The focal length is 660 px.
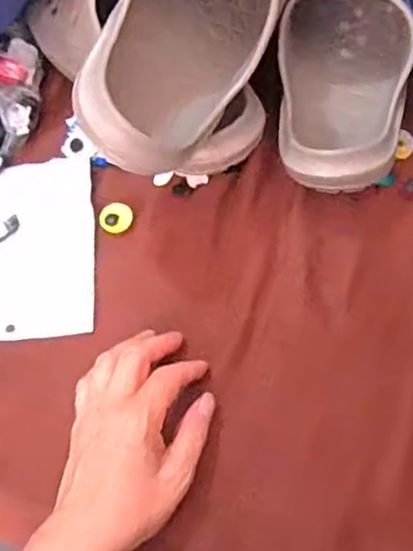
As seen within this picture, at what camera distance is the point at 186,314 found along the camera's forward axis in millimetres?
484

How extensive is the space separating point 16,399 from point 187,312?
13.1 centimetres

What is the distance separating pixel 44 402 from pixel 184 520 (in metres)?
0.125

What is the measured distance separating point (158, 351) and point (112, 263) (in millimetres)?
90

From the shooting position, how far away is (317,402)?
1.502ft

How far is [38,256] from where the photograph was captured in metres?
0.505

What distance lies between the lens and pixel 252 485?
1.435 feet

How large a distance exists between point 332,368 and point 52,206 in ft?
0.812

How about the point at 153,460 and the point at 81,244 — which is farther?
the point at 81,244

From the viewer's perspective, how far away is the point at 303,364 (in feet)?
1.537

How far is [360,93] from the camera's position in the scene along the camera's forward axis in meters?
0.539

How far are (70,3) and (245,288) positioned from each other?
265mm

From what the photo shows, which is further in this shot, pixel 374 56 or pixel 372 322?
pixel 374 56

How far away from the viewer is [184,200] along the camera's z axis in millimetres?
523

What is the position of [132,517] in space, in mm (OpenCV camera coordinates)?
(-42, 136, 388)

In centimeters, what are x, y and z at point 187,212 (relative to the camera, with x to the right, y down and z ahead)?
(-1.5, -5.0, 52.1)

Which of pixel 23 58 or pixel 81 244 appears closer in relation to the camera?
pixel 81 244

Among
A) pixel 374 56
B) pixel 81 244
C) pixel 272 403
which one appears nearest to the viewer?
pixel 272 403

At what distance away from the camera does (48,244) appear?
508 mm

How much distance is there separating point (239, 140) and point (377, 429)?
224 mm

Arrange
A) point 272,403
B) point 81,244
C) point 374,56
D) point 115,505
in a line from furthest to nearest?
point 374,56 > point 81,244 > point 272,403 > point 115,505

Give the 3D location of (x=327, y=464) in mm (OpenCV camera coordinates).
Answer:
(79, 123, 440)

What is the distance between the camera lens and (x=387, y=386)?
45.8cm
